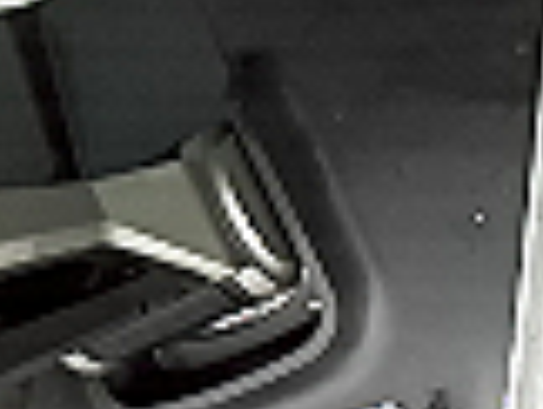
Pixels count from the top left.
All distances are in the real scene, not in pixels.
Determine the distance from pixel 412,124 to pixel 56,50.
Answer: I'd say 32.9 centimetres.
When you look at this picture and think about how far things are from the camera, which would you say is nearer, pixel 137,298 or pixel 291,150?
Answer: Pixel 137,298 is closer to the camera.
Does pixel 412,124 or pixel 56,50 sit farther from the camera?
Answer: I think pixel 56,50.
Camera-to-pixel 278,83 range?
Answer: Roughly 44.2 centimetres from the viewpoint.
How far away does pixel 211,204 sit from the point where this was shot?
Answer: I'd say 36.0 centimetres.
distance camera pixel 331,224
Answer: 42.4 centimetres from the camera.
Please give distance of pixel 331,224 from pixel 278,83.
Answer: Just about 11.0 centimetres.
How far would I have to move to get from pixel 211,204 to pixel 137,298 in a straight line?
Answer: The distance is about 7.7 centimetres.
